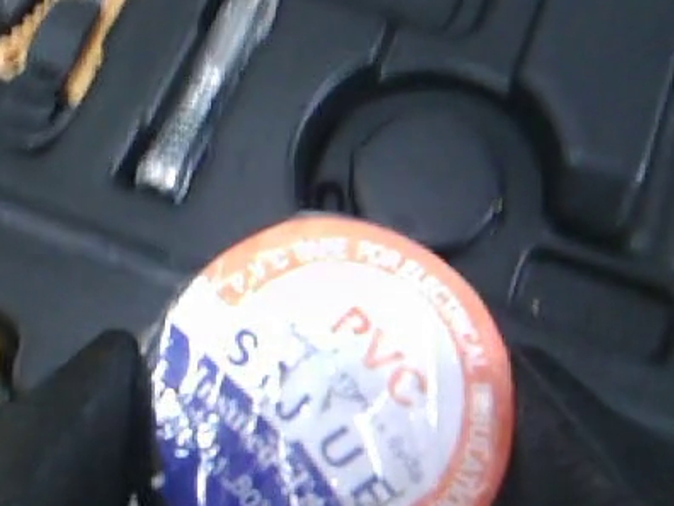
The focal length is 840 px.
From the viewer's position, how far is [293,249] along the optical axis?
11.2 centimetres

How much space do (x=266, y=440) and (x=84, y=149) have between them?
12.2 centimetres

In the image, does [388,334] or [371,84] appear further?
[371,84]

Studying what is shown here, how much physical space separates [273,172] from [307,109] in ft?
0.061

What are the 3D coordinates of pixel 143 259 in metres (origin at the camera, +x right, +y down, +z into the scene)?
(-0.045, 0.002, 0.193)

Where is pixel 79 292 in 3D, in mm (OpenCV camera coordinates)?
(-59, 9, 190)

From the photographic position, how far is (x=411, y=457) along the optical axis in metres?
0.103

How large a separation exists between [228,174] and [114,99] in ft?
0.118

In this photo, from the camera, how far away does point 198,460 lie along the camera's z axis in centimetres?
10.3

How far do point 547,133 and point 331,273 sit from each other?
109 mm

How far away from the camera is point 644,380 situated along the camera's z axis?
175 millimetres

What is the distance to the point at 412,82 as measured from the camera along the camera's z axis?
21.4 centimetres

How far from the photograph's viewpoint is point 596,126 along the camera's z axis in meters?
0.196

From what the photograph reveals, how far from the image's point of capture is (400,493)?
4.02 inches

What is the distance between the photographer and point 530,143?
0.675 feet

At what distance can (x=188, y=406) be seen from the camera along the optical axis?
0.105m

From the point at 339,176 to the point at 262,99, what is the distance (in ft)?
0.090

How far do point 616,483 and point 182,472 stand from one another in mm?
49

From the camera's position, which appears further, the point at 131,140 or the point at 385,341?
the point at 131,140

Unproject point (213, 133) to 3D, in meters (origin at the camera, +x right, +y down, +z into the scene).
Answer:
(-0.030, -0.029, 0.203)
